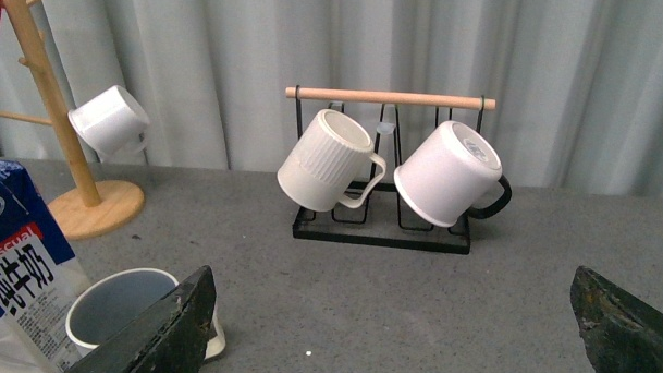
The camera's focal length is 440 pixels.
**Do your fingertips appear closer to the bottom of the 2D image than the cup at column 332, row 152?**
yes

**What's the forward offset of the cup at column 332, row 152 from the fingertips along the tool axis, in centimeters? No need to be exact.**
approximately 35 centimeters

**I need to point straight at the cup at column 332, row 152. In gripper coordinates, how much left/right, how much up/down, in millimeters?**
27 millimeters left / 141 millimeters down

